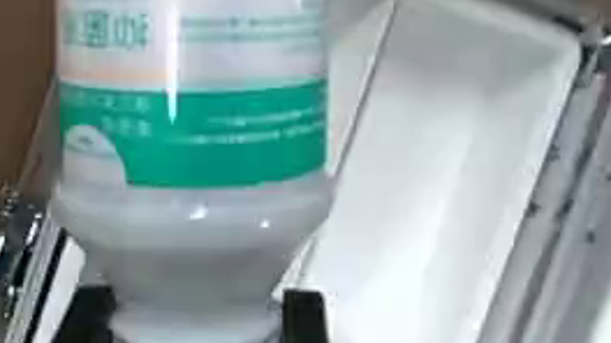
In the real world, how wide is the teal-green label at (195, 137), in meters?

~0.013 m

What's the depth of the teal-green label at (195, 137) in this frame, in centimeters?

~12.7 cm

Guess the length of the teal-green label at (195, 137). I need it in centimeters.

~4.0 cm

